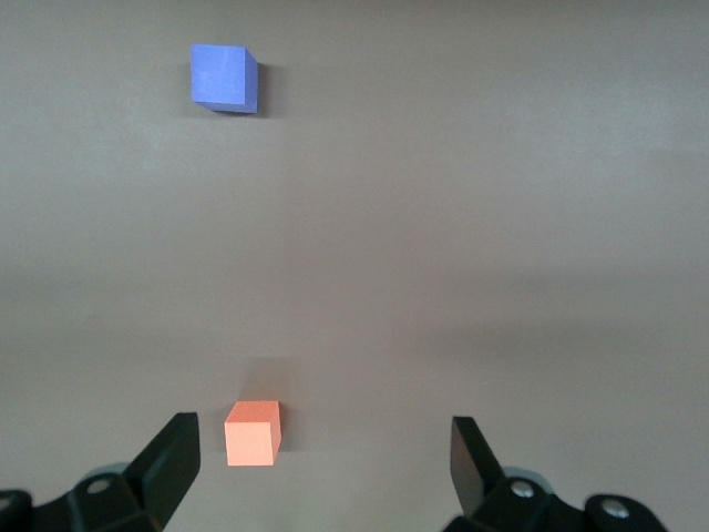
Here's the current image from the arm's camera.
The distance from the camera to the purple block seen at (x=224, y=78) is 469 mm.
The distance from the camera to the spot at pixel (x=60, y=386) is 599 mm.
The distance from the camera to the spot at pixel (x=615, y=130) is 537 mm.
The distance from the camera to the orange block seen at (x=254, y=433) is 553 mm.
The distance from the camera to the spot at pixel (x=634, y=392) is 604 mm.
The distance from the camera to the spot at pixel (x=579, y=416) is 611 mm.
